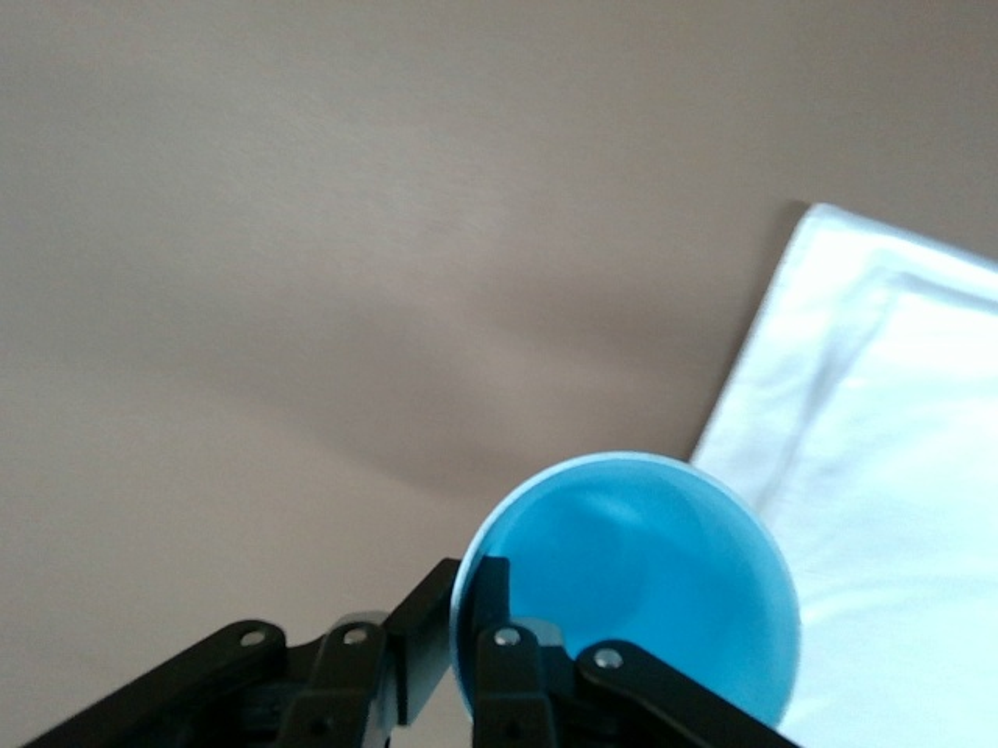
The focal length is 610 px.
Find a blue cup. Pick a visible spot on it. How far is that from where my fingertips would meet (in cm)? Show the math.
Where the fingertips would meet: pixel (465, 609), depth ≈ 16.4 cm
Blue cup: pixel (629, 546), depth ≈ 18.9 cm
Forward = object depth − fingertip depth = 18.9 − 16.4 = 2.5 cm
Right of the fingertips ≈ 5.0 cm
Down from the fingertips ≈ -1.0 cm
Distance = √(forward² + right² + down²) = √(2.5² + 5.0² + (-1.0)²) = 5.7 cm
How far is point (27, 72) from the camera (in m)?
0.282
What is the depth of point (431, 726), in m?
0.335
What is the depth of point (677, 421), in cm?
29.2
